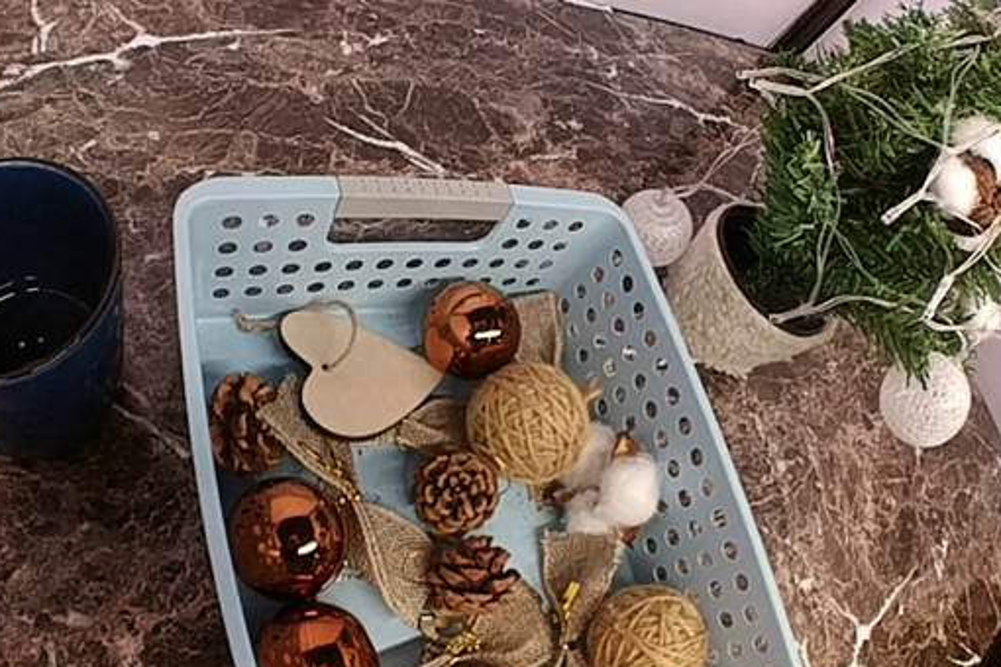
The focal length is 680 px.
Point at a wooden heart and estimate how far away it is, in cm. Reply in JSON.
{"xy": [368, 381], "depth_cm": 29.1}
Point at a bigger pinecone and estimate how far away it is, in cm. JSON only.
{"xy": [468, 577], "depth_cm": 25.7}
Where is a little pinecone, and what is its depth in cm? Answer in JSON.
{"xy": [246, 446], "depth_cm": 24.0}
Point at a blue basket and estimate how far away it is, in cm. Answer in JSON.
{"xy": [258, 250], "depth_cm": 25.6}
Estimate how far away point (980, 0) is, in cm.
25.4
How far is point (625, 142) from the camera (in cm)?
50.1
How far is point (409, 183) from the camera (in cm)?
26.4
